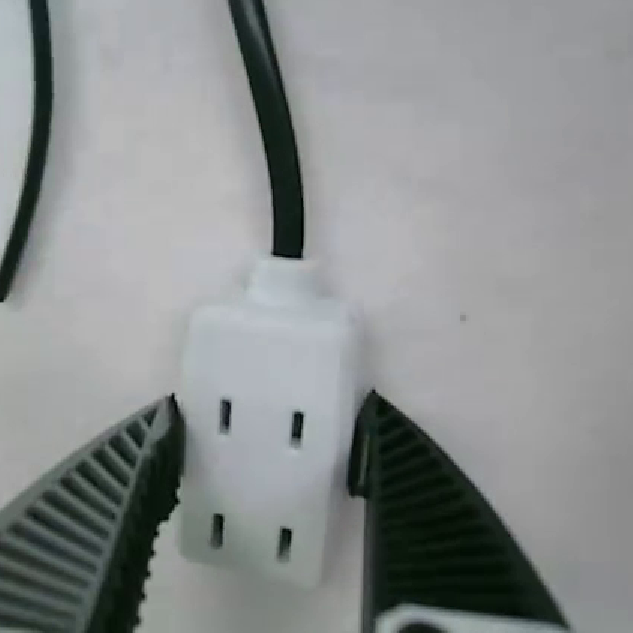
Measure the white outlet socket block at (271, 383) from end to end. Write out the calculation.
Real size ≈ 5.2 cm
Edges: (231, 566), (298, 260)
Size in pixels = √((298 - 231)² + (566 - 260)²) = 313 px
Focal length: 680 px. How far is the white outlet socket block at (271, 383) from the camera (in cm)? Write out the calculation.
Distance = focal length · real size / size in pixels = 680 · 5.2 / 313 = 11.3 cm
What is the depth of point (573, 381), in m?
0.111
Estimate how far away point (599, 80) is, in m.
0.098
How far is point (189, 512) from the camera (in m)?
0.115
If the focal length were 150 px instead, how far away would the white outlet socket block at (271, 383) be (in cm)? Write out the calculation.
Distance = focal length · real size / size in pixels = 150 · 5.2 / 313 = 2.5 cm
